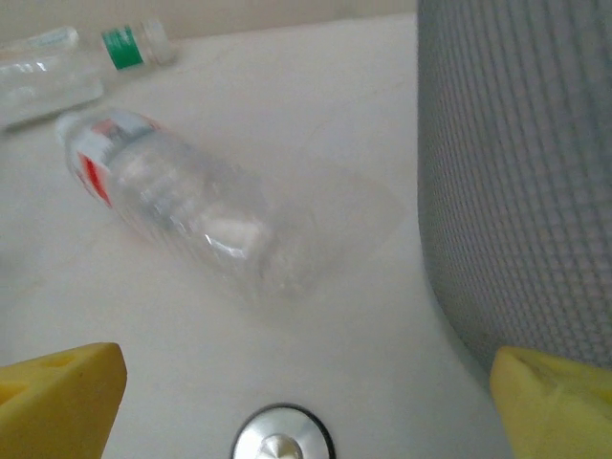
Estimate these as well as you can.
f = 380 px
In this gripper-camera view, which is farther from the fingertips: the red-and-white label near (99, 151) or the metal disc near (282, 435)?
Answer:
The red-and-white label
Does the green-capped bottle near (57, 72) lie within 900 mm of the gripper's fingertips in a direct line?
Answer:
Yes
